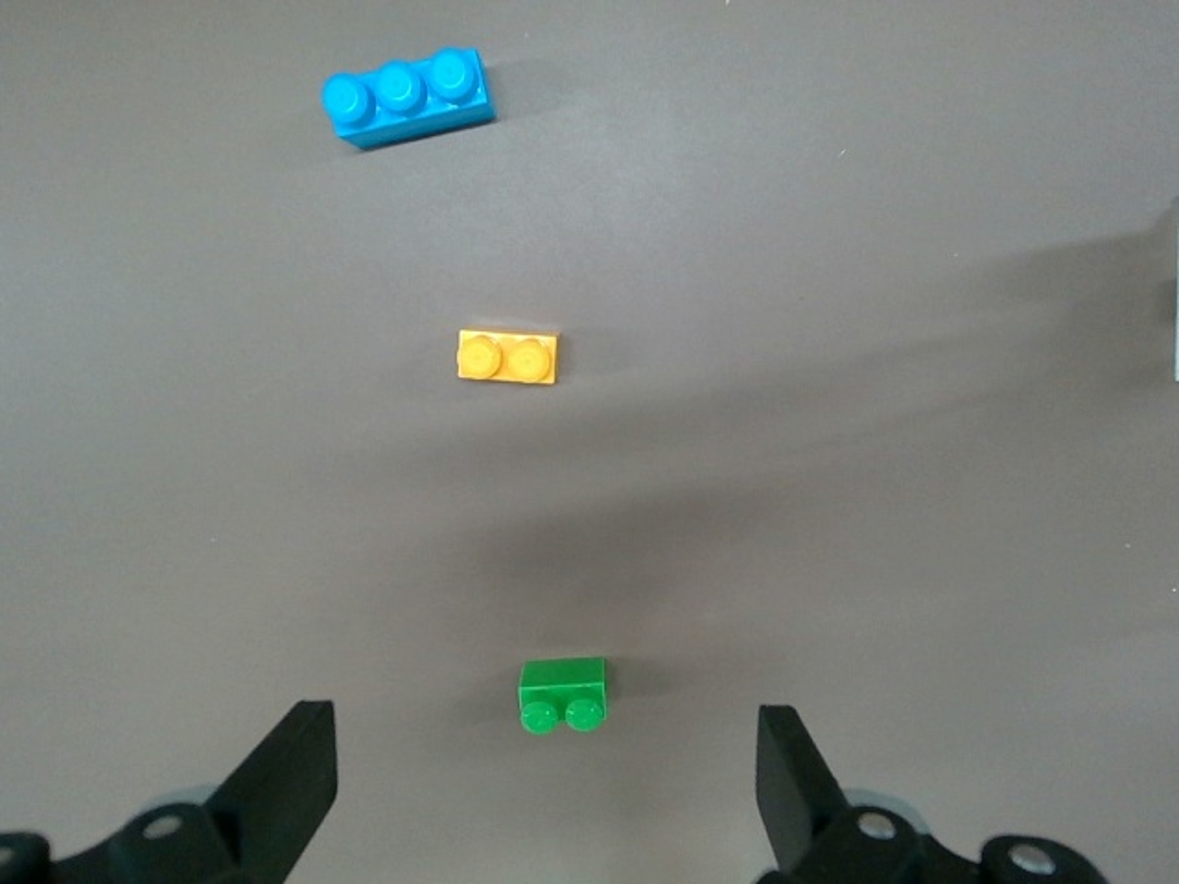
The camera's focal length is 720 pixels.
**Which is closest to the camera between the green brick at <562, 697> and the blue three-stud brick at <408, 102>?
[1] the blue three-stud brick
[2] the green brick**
[1] the blue three-stud brick

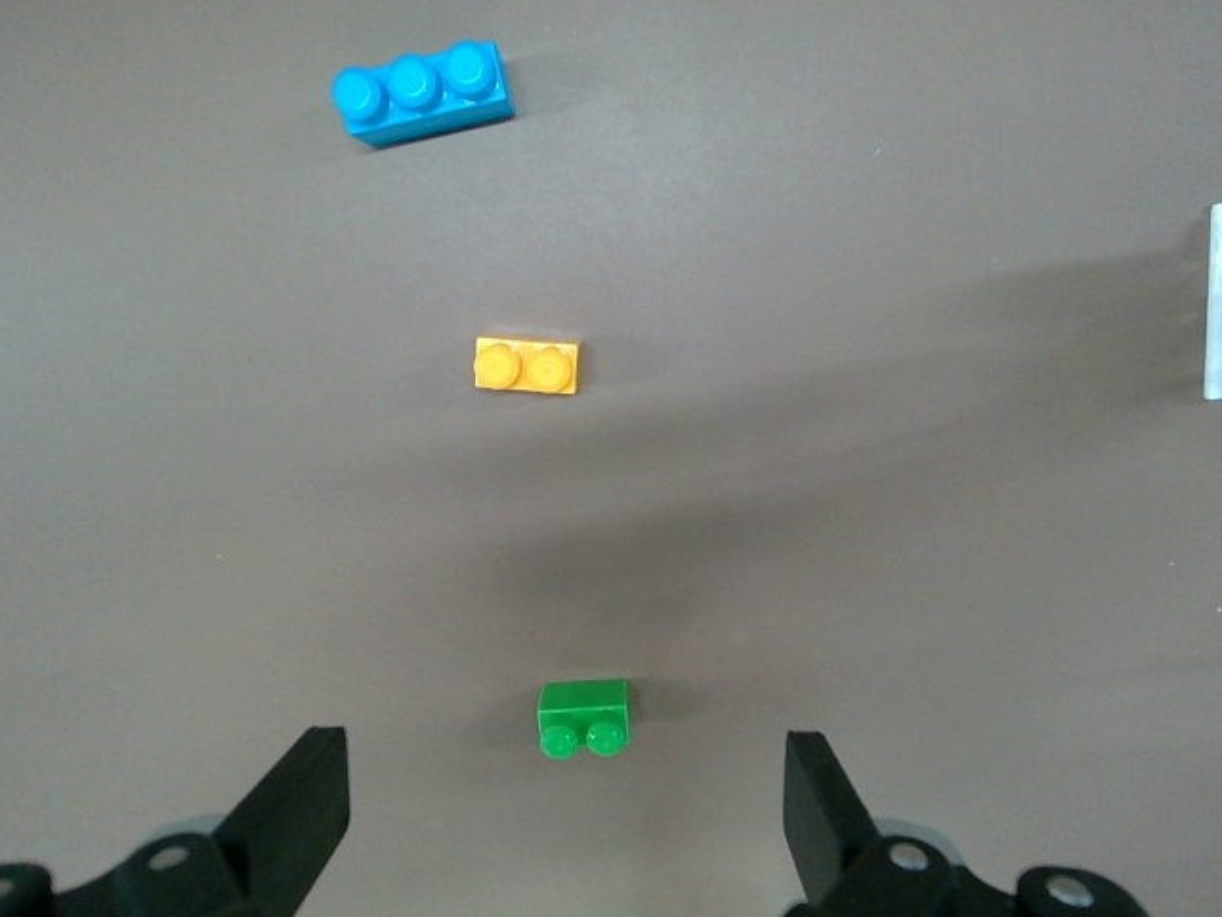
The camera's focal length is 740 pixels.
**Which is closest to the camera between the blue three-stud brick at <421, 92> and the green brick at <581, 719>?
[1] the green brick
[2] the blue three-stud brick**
[2] the blue three-stud brick

